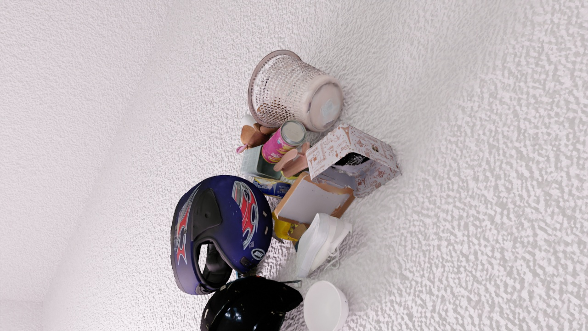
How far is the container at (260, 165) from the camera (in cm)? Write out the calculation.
Edge pixels: (241, 172), (280, 172)
Real size across the line of sight ≈ 12.0 cm
Apparent size = 280 - 241 = 39 px
Focal length ≈ 420 px
Distance = focal length * real size / apparent size = 420 * 12.0 / 39 = 129.2 cm
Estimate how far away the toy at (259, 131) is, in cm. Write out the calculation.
Edge pixels: (241, 127), (279, 127)
Real size across the line of sight ≈ 11.9 cm
Apparent size = 279 - 241 = 38 px
Distance = focal length * real size / apparent size = 420 * 11.9 / 38 = 131.5 cm
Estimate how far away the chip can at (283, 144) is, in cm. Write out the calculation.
Edge pixels: (263, 157), (303, 125)
Real size across the line of sight ≈ 14.1 cm
Apparent size = sqrt((303 - 263)^2 + (157 - 125)^2) = 51 px
Distance = focal length * real size / apparent size = 420 * 14.1 / 51 = 116.1 cm
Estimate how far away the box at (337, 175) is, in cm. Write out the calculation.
Edge pixels: (274, 216), (387, 143)
Real size across the line of sight ≈ 30.5 cm
Apparent size = sqrt((387 - 274)^2 + (216 - 143)^2) = 135 px
Distance = focal length * real size / apparent size = 420 * 30.5 / 135 = 94.9 cm
